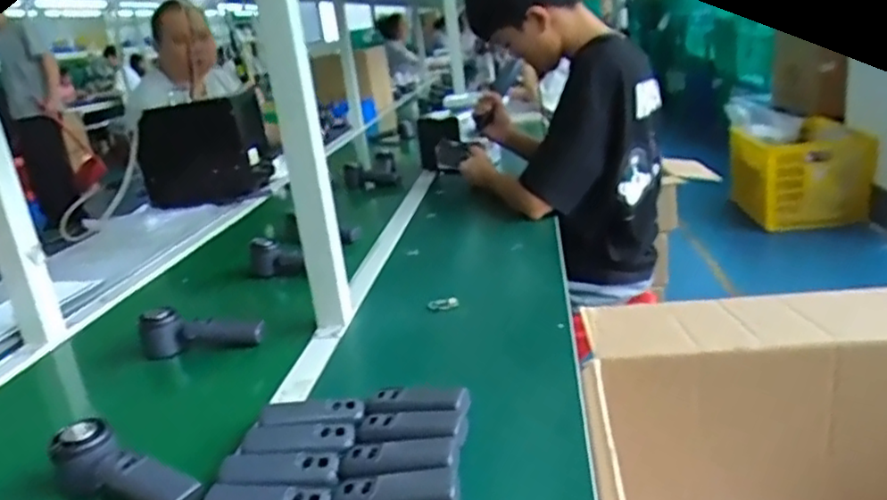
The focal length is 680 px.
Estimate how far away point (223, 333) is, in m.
0.899
